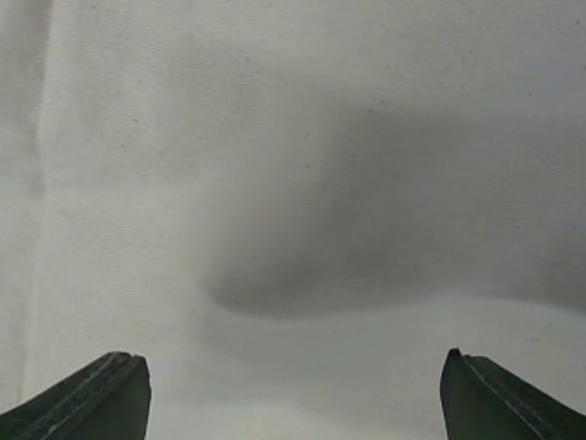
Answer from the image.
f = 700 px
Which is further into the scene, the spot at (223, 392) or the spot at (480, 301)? spot at (223, 392)
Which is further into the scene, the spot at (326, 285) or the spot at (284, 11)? spot at (326, 285)
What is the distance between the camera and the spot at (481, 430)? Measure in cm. 11.6
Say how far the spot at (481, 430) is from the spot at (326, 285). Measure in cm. 6.9
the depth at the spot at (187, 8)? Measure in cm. 15.5
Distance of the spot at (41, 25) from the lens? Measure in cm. 16.4
